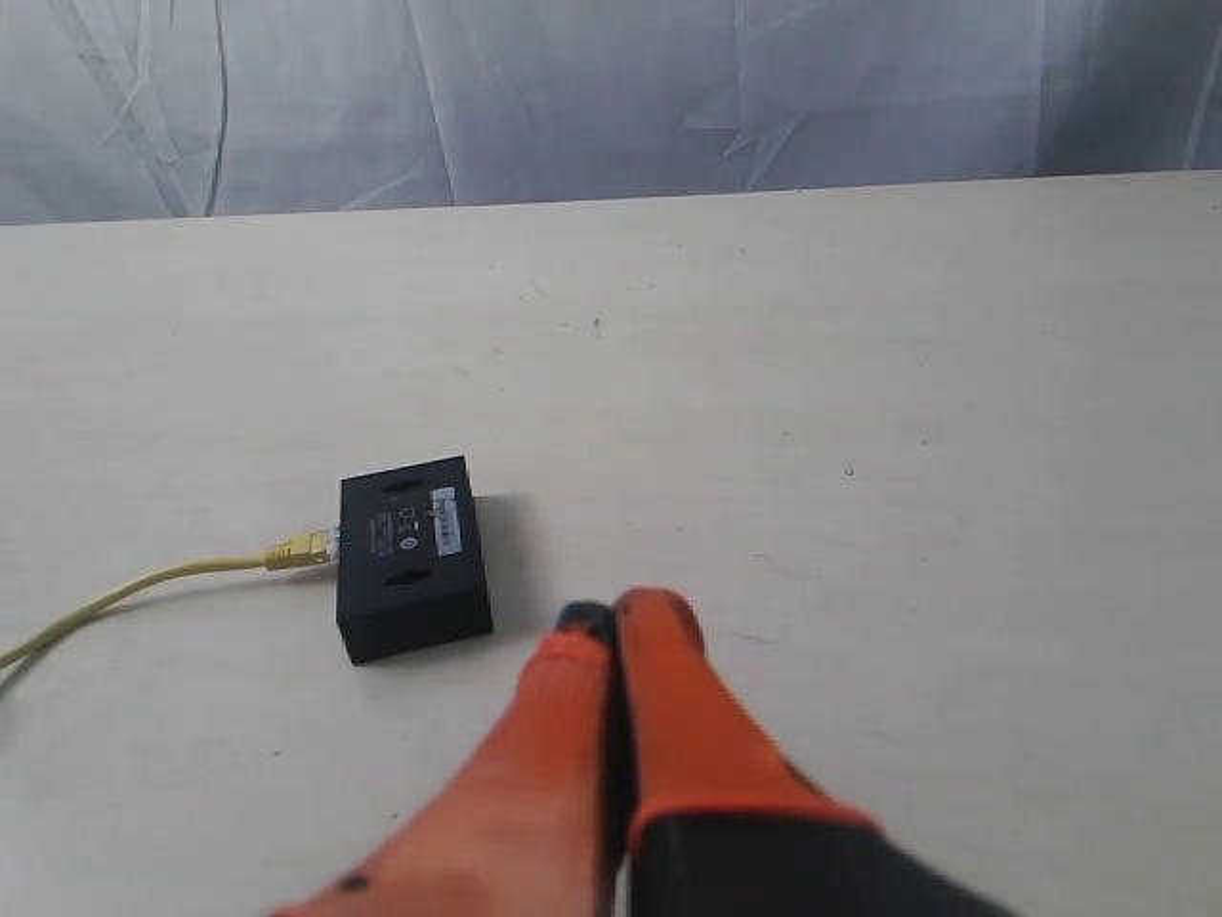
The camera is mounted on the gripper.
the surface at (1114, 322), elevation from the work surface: 0 cm
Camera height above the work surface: 27 cm
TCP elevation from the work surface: 17 cm
